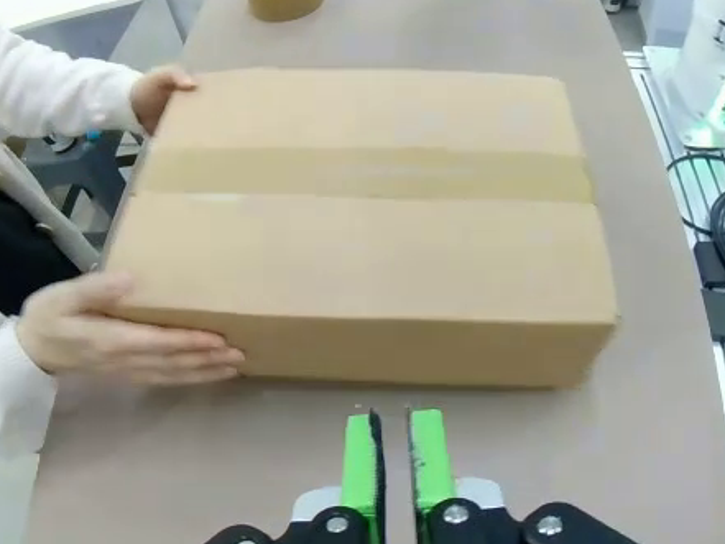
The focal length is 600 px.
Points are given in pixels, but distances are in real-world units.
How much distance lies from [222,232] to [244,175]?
5.5 centimetres

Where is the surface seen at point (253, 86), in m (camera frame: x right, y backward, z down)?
(-0.095, -0.506, -0.165)

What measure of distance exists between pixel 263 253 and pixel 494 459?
232 mm

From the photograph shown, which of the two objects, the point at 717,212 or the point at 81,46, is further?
the point at 81,46

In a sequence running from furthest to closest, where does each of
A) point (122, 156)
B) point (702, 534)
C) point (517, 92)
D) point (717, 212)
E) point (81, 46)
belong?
point (81, 46)
point (122, 156)
point (717, 212)
point (517, 92)
point (702, 534)

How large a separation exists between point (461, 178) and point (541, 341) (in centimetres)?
13.7

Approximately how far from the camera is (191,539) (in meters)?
0.42

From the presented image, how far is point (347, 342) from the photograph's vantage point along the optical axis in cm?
41.3

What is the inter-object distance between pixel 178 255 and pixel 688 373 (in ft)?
1.38

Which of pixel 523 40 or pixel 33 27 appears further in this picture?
pixel 33 27

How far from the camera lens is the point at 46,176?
1.46 meters

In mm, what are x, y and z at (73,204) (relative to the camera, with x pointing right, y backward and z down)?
(-850, -1608, -201)

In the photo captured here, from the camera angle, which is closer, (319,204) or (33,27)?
(319,204)

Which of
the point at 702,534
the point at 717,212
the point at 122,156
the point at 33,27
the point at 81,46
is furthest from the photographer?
the point at 81,46

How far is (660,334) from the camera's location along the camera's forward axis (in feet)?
1.55

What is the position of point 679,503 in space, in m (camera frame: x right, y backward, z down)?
(0.248, -0.393, 0.178)

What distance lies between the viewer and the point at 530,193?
0.43m

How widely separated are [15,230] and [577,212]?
0.54m

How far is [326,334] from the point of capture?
406mm

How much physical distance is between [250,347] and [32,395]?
179mm

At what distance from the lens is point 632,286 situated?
1.645 ft

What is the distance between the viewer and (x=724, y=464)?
1.321ft

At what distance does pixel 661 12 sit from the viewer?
1829 millimetres
